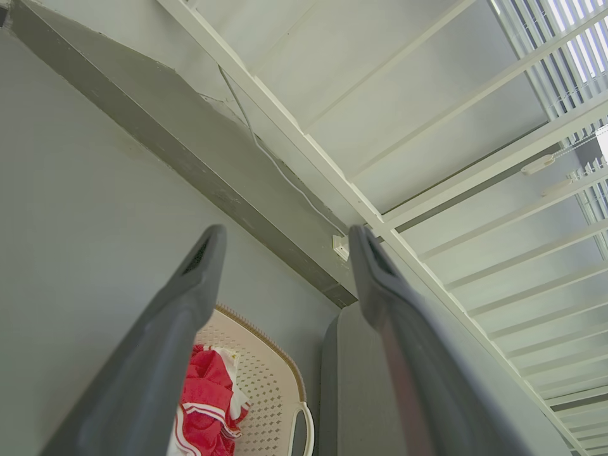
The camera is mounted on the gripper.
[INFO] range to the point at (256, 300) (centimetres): 71.6
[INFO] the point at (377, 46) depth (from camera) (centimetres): 84.0
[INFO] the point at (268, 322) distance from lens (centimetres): 71.5
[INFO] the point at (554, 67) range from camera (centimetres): 74.3
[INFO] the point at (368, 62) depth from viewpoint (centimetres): 86.7
